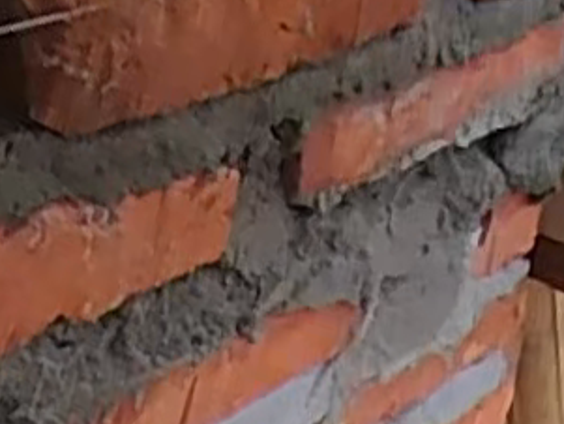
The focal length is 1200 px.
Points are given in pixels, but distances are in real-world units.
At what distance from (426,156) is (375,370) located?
116 mm

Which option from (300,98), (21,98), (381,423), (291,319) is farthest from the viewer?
(381,423)

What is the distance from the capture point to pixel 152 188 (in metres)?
0.42

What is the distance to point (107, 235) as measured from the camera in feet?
1.36

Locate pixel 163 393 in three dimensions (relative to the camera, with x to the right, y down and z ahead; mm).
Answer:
(-47, 71, 477)

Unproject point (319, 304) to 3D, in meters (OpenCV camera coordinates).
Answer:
(0.016, 0.040, 0.529)

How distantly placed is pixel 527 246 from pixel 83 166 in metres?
0.34

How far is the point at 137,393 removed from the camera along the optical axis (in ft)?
1.51

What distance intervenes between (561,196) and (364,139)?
0.18 meters

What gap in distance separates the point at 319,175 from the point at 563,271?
237 mm

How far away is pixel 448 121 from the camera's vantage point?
547 mm

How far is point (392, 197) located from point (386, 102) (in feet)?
0.19

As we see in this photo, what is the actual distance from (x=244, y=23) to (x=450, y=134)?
0.17 m

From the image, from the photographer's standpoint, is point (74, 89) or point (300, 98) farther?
point (300, 98)

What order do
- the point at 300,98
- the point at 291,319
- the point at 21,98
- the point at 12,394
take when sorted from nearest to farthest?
1. the point at 21,98
2. the point at 12,394
3. the point at 300,98
4. the point at 291,319

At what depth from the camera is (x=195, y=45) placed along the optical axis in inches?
16.04

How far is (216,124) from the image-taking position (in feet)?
1.42

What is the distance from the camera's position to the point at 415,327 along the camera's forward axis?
1.993 feet

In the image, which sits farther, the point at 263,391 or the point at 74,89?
the point at 263,391

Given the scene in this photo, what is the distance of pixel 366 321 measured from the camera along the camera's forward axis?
567mm

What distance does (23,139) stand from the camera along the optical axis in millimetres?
379

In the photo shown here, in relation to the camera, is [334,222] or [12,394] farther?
[334,222]

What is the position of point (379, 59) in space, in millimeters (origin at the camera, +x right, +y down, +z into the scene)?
(39, -62, 492)
